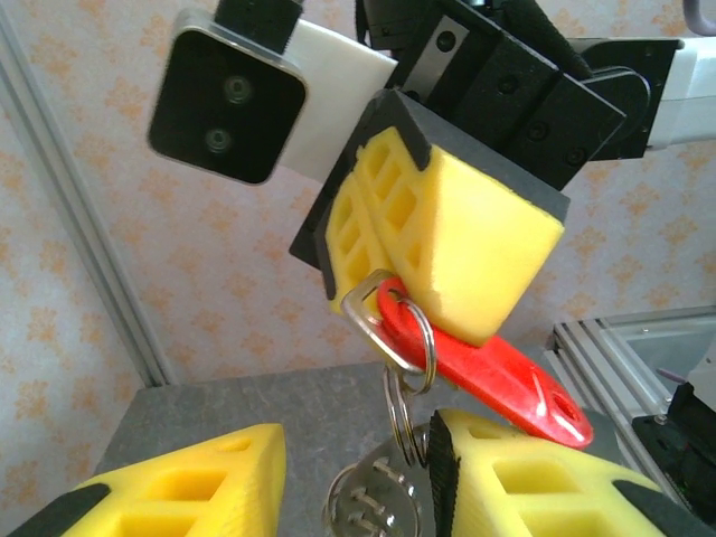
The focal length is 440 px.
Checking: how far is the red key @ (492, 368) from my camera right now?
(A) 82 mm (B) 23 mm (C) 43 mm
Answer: A
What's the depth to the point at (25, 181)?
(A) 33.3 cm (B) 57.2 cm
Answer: B
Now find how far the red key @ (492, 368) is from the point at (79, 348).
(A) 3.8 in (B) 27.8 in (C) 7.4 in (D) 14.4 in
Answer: B
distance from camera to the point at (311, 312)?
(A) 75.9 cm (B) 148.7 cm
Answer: A
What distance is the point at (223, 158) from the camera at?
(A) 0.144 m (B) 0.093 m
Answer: A
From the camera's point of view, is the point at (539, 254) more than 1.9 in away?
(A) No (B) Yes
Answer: B
